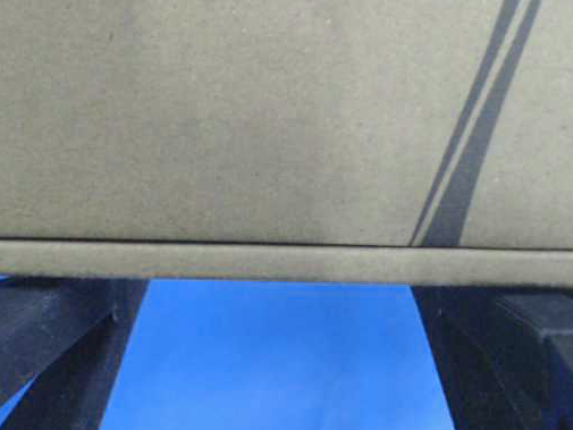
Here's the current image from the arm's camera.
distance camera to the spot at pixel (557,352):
8.5 cm
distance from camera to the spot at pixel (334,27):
8.9 cm
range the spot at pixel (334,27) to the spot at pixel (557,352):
4.7 cm
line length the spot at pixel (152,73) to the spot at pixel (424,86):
3.5 cm
